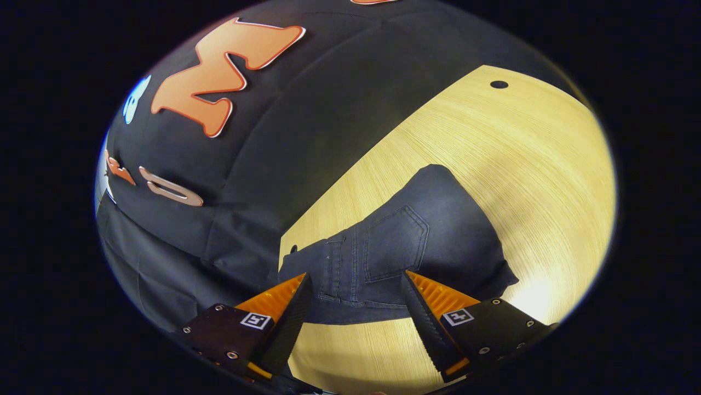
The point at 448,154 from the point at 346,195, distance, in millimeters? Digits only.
267
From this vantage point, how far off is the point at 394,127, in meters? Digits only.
0.420
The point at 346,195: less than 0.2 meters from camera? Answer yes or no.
No.
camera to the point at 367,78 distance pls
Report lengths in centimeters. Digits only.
30.1
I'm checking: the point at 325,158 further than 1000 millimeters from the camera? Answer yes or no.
No.
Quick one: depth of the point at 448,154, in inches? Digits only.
10.4
